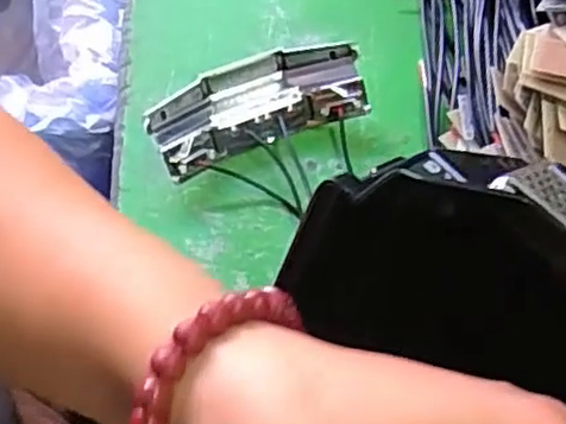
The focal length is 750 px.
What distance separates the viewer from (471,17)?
366 millimetres

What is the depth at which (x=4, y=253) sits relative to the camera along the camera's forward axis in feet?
0.71

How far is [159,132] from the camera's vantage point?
329mm

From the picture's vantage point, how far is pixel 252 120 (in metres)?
0.34

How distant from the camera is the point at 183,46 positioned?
0.38 m

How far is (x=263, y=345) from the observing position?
0.17 m

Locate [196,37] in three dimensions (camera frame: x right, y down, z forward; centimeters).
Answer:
(-4.3, -8.8, 38.4)

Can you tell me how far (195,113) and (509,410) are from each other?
22.0cm

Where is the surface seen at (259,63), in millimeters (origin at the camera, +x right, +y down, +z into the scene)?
(-10, -68, 347)

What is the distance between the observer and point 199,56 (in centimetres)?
38.1

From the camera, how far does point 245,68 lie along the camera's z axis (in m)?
0.35

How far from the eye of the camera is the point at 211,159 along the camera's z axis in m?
0.34

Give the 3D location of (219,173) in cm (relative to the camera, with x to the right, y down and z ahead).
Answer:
(-2.8, -1.7, 33.2)
